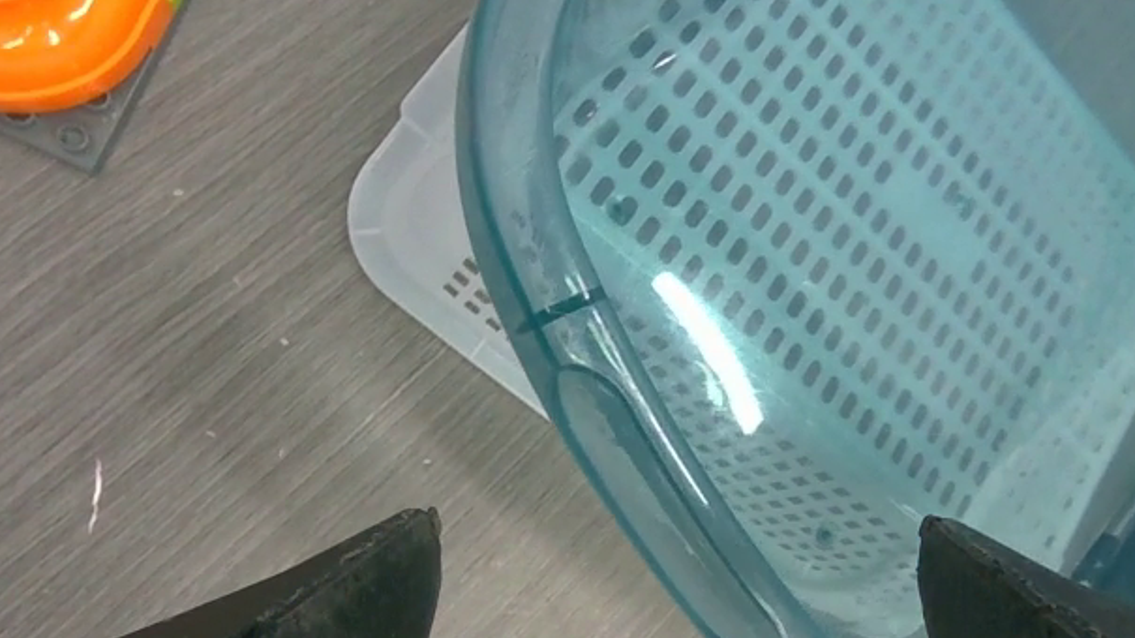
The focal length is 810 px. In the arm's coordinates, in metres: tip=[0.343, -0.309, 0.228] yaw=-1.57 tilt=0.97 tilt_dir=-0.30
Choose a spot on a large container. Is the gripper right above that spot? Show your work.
Large container: pixel (946, 241)
Going straight down, the gripper lands at: (629, 516)
Error right in the image: about 0.154 m
Error up in the image: about 0.095 m
Image right, in the arm's axes = (cos(yaw), sin(yaw)) = (cos(-1.57), sin(-1.57)) = (0.001, -1.000)
Image up, in the arm's axes = (-sin(yaw), cos(yaw)) = (1.000, 0.001)
Move = error right * image right + error up * image up = 0.154 * (0.001, -1.000) + 0.095 * (1.000, 0.001) = (0.095, -0.154) m
Target = tip + move = (0.343, -0.309) + (0.095, -0.154) = (0.438, -0.463) m
Length of the move = sqrt(0.095^2 + (-0.154)^2) = 0.181 m
Lined up (within 0.02 m)? 0.181 >= 0.02, so no
